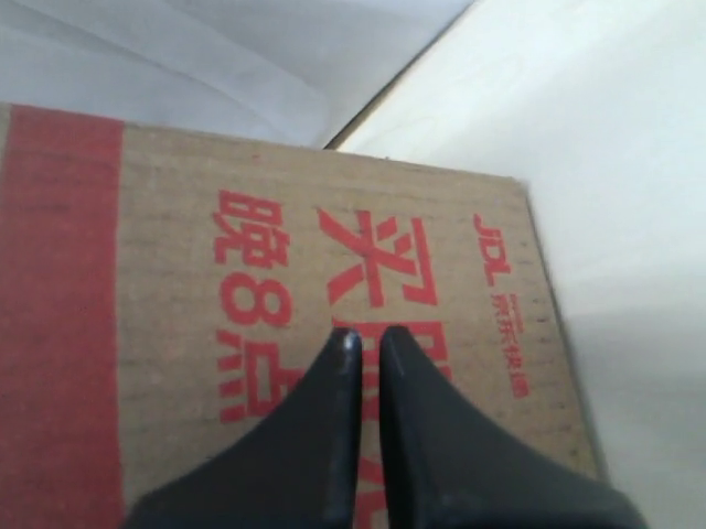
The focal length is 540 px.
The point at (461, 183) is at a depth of seventeen centimetres.
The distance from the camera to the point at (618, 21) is sixteen centimetres.
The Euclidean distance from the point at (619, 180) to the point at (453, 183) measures five centimetres.
